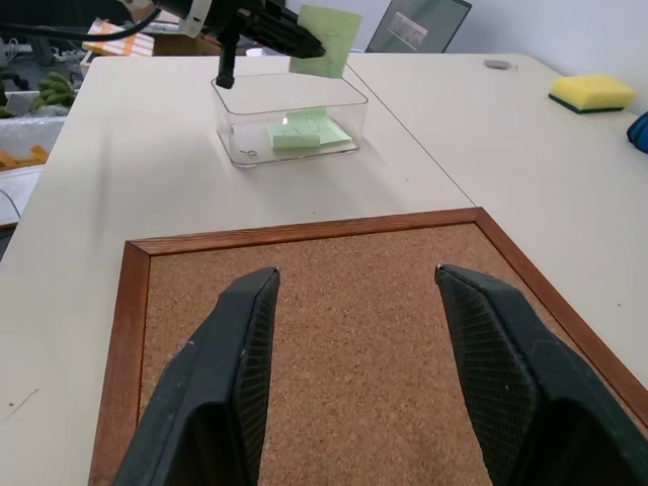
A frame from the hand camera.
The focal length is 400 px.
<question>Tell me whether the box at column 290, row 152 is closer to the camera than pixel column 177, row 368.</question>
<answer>No.</answer>
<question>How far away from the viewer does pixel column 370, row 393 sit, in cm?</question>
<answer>20.9</answer>
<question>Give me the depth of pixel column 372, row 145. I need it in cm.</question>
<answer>43.5</answer>
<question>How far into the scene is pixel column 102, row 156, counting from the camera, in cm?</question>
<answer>38.0</answer>
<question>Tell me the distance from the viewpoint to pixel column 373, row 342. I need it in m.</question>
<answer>0.234</answer>
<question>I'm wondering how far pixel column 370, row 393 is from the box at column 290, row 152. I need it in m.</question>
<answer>0.264</answer>
